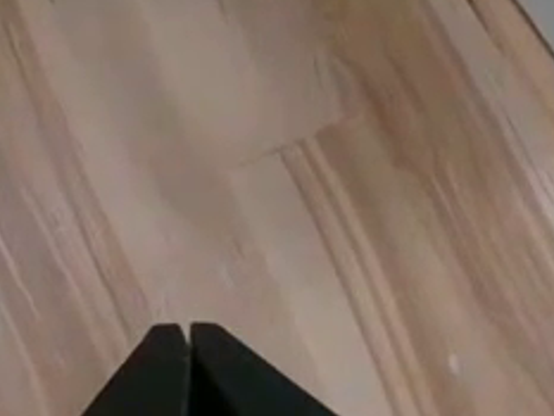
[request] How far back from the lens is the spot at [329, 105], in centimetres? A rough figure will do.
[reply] 23 cm
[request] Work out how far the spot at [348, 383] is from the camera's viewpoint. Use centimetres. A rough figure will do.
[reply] 21 cm
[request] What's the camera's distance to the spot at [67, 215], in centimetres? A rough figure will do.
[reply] 21 cm
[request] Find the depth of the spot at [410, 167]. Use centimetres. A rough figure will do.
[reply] 23 cm
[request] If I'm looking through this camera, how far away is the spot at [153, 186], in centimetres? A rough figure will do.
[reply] 22 cm
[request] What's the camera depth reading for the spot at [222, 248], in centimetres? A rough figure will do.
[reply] 22 cm
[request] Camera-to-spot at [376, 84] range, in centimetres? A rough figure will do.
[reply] 23 cm
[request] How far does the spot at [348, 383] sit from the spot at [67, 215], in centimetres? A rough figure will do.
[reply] 9 cm
